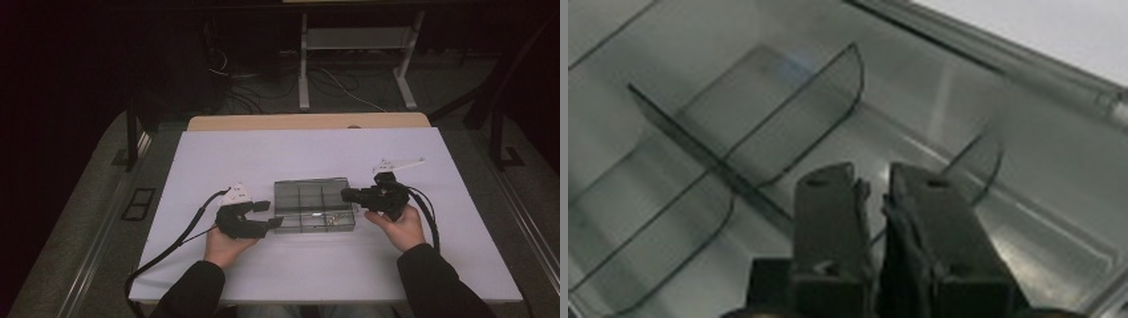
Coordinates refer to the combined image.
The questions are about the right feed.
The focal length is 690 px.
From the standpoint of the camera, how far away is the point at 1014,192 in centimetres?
20.7

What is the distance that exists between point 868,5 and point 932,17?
0.02 metres

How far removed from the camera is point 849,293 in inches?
2.80

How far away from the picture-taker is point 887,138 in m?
0.23

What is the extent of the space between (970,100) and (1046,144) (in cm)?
2.6

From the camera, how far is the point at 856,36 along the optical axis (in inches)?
8.88

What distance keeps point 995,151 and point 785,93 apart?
3.29 inches

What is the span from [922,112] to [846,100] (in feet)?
0.10

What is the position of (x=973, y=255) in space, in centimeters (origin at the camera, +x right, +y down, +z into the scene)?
(1.4, 1.1, 7.9)

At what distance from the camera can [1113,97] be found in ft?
0.54

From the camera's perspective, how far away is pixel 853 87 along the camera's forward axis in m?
0.24

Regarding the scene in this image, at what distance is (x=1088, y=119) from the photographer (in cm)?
16.6

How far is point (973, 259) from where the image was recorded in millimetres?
78

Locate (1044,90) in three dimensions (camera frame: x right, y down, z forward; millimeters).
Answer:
(48, -17, 175)

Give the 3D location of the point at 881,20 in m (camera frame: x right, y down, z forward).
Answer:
(0.010, -0.041, 0.207)

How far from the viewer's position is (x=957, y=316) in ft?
0.24
